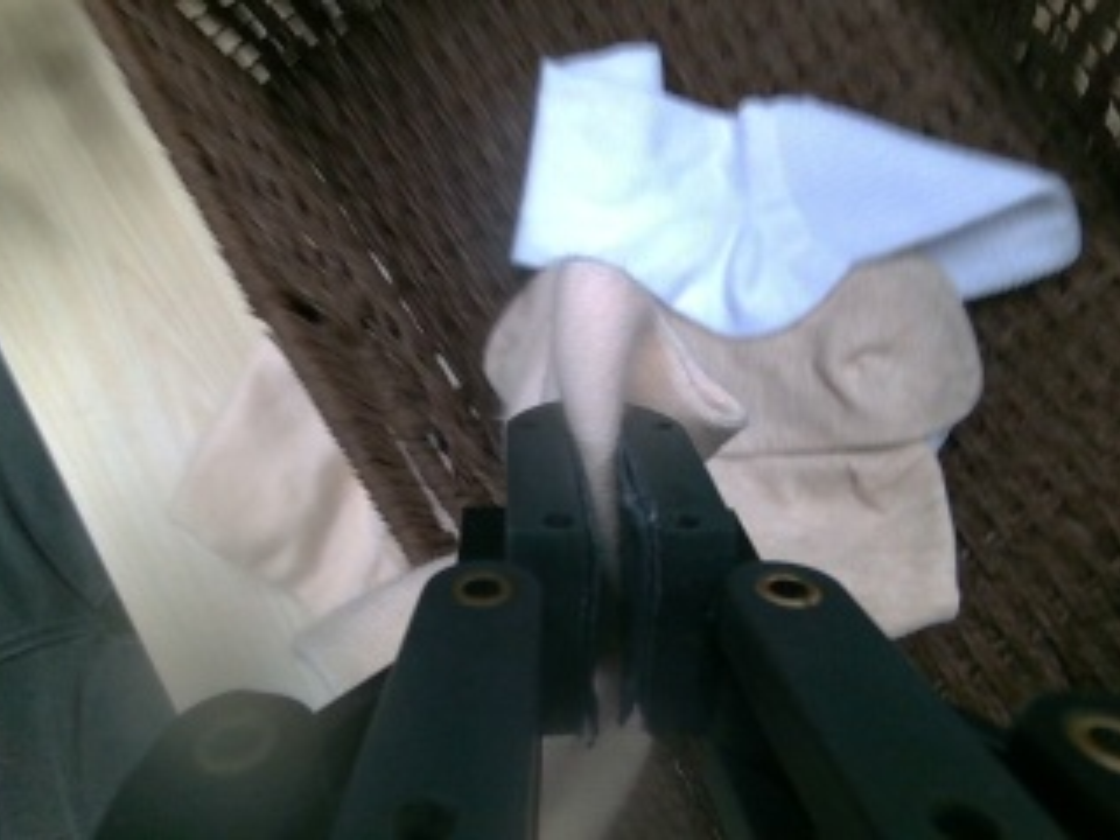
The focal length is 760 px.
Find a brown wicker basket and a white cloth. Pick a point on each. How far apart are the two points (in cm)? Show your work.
Brown wicker basket: pixel (337, 110), depth ≈ 32.4 cm
White cloth: pixel (736, 204), depth ≈ 27.6 cm
Offset across the image ≈ 16.5 cm
Depth offset = 32.4 - 27.6 = 4.8 cm
Total distance = √(offset across the image² + depth offset²) = √(16.5² + 4.8²) = 17.2 cm
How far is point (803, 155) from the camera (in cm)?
26.5
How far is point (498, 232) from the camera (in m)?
0.304
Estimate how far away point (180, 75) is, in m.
0.238
